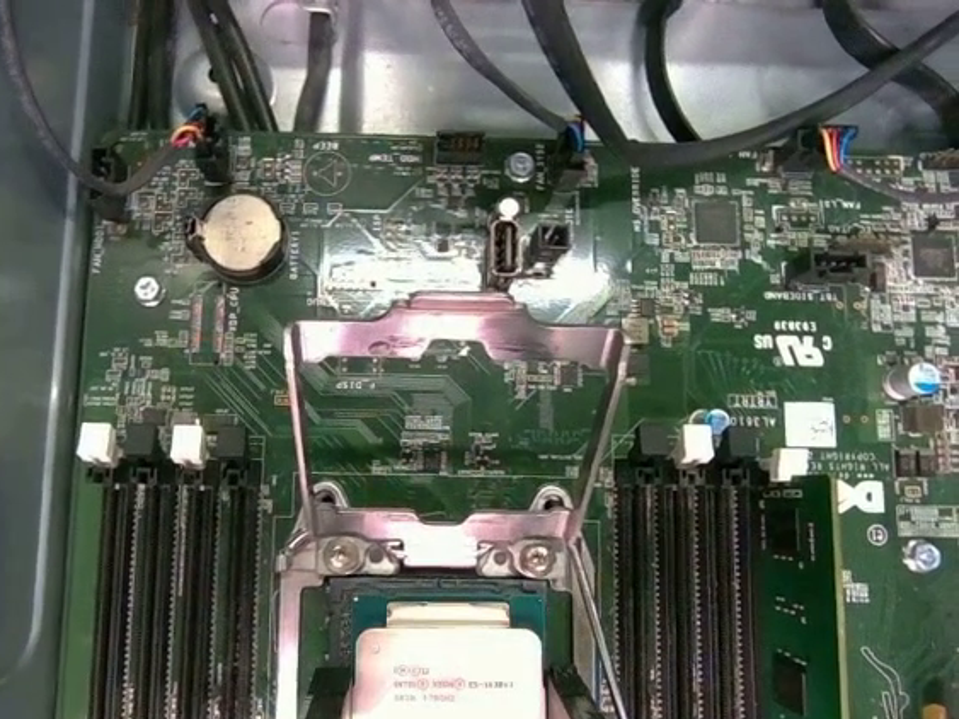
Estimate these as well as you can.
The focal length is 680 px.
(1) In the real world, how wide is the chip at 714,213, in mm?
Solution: Roughly 12 millimeters.
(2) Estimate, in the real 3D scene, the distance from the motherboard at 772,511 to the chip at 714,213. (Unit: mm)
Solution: About 79 millimeters, straight-line.
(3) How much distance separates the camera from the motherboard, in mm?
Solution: The depth is 155 millimeters.
